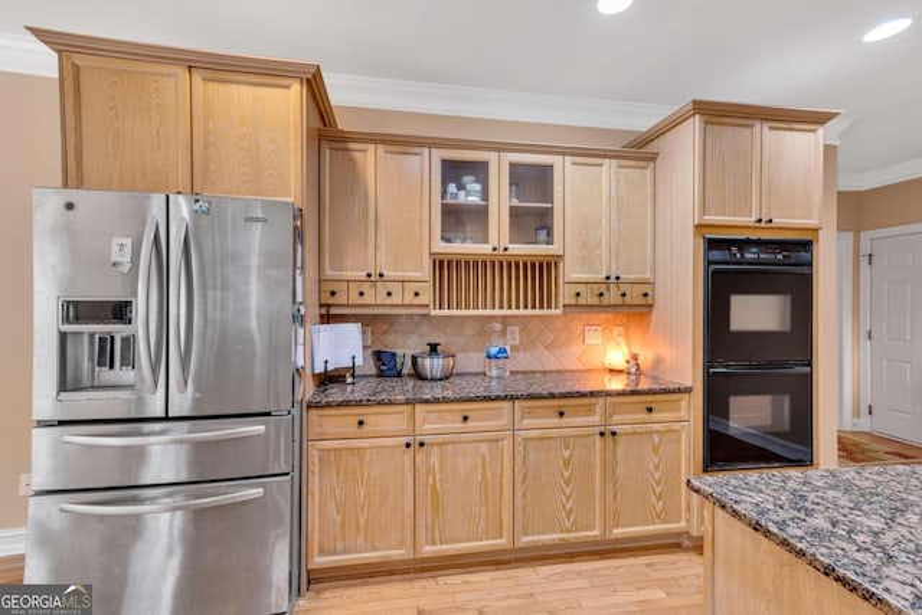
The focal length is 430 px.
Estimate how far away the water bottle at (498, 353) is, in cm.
281.0
